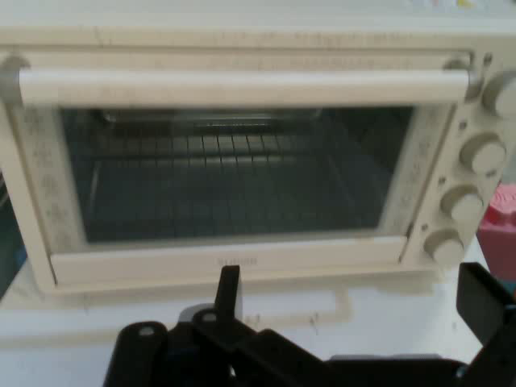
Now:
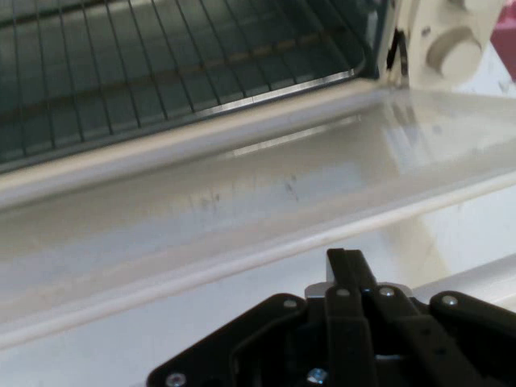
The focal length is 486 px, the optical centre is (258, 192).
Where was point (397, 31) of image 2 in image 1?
[405, 222]
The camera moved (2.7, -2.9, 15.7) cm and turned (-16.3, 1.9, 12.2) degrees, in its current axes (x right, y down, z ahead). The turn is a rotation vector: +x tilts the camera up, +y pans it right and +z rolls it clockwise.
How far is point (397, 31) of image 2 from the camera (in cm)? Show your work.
In image 1: (405, 222)
Lens distortion: small
Without the rotation = (405, 222) rotated by (16.3, -1.9, -12.2) degrees = (380, 52)
Disparity in y = 52 - 31 = 21 px
Pixels from centre = 52 - 192 = -140 px
Depth = (focal length * move down - pixels from centre * move ahead) / disparity = (486 * (-2.9) - (-140) * 15.7) / 21 = (-1409.4 - (-2198)) / 21 = 788.6 / 21 = 37.6 cm
